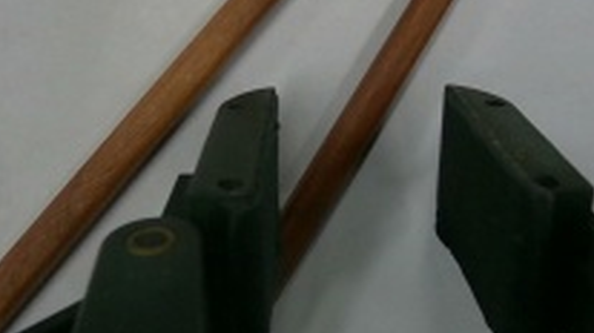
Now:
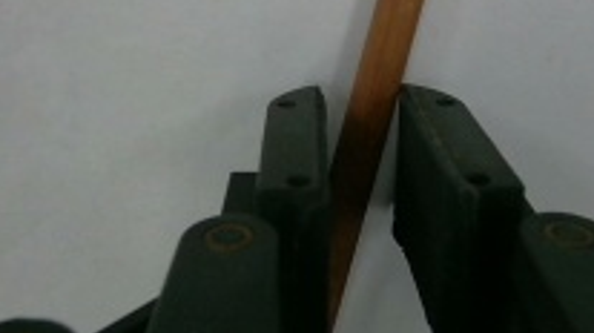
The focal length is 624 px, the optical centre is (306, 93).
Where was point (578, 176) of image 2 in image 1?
hidden
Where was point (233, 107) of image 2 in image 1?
hidden
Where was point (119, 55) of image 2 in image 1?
hidden
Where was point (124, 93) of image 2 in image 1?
hidden
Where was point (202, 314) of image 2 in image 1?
on the gripper
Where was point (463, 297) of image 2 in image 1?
on the gripper
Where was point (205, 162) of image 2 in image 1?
out of view
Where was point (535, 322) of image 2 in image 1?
on the gripper
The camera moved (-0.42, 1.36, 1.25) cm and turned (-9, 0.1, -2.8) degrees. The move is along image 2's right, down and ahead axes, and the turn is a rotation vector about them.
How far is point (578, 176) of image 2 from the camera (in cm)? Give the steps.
Match in image 1: hidden, so can't triangulate
Depth ≈ 11.2 cm
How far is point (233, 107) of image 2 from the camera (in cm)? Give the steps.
Match in image 1: hidden, so can't triangulate
Depth ≈ 10.7 cm
